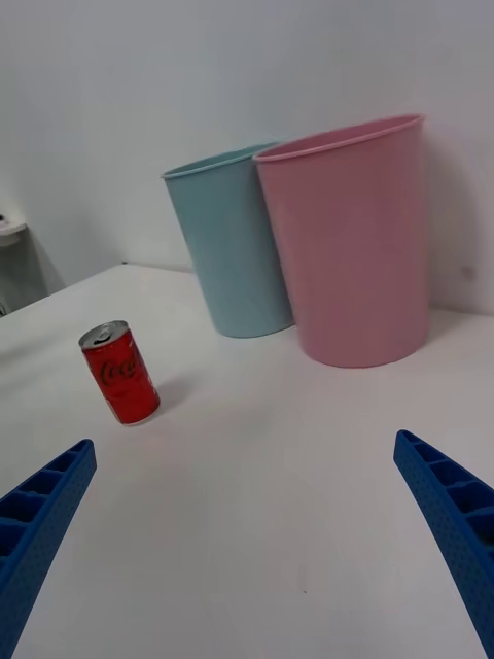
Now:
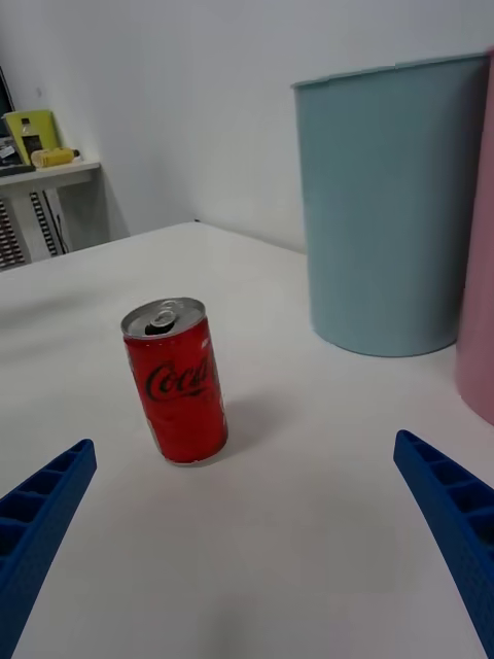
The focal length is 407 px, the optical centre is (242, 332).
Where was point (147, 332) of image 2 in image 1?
[95, 343]
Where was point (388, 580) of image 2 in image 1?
[249, 445]
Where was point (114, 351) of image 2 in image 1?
[75, 374]
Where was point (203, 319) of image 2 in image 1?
[127, 330]
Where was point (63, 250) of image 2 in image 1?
[2, 312]
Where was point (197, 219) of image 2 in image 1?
[124, 262]
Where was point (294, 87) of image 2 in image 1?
[164, 178]
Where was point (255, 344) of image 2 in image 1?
[175, 347]
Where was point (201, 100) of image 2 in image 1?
[107, 169]
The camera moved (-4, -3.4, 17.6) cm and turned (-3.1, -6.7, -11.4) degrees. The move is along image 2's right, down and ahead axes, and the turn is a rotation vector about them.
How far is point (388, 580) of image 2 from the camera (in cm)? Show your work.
Same point in image 1: (249, 445)
Lens distortion: small
Without the rotation = (249, 445) rotated by (3.1, 6.7, 11.4) degrees = (276, 426)
Shift in y = 426 − 580 = -154 px
Pixels from centre = 426 − 332 = 94 px
Depth = (focal length × move down − pixels from centre × move ahead) / shift = (407 × (-3.4) − 94 × 17.6) / (-154) = (-1383.8 − 1654.4) / (-154) = -3038.2 / (-154) = 19.7 cm
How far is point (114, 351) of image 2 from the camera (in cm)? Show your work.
Same point in image 1: (75, 374)
Lens distortion: small
Without the rotation = (75, 374) rotated by (3.1, 6.7, 11.4) degrees = (126, 323)
Shift in y = 323 − 351 = -28 px
Pixels from centre = 323 − 332 = -9 px
Depth = (focal length × move down − pixels from centre × move ahead) / shift = (407 × (-3.4) − (-9) × 17.6) / (-28) = (-1383.8 − (-158.4)) / (-28) = -1225.4 / (-28) = 43.8 cm
